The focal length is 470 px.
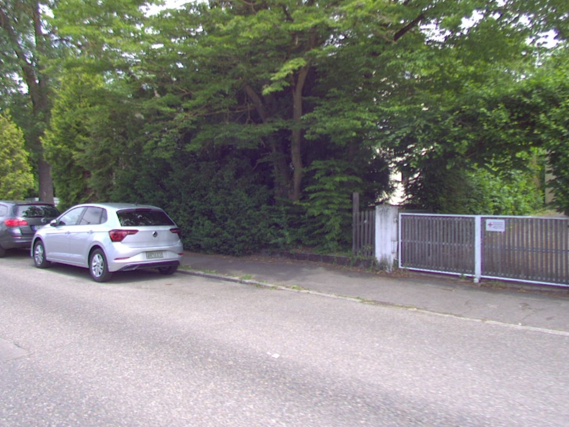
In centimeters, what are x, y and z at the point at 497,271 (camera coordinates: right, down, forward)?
(368, 98, 832)

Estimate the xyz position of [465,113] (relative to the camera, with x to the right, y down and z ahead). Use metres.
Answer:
(3.36, -1.80, 8.75)

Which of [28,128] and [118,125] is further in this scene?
[28,128]

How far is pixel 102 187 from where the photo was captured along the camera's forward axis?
15557mm

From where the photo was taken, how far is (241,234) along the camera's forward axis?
453 inches

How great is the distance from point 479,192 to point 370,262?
199 inches

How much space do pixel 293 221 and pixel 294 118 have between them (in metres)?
2.47

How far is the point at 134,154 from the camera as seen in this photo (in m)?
14.8

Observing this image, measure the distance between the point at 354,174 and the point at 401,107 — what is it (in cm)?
196

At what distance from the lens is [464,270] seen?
8683 millimetres

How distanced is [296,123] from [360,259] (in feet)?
10.9

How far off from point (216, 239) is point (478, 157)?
6342mm

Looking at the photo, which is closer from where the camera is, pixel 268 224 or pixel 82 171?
pixel 268 224

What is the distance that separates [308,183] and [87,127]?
830cm

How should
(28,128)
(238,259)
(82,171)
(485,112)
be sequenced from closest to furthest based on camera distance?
(485,112) < (238,259) < (82,171) < (28,128)

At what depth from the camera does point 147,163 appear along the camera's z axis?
45.3 ft

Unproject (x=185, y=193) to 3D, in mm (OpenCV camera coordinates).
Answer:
(-2662, -527, 12421)

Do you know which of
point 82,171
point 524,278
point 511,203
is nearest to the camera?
point 524,278

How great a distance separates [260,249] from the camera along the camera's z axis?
38.1 feet

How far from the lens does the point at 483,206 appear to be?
513 inches

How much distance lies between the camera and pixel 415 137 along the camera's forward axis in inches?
343

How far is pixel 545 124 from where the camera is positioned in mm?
7960

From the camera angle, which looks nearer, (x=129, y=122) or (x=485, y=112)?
(x=485, y=112)
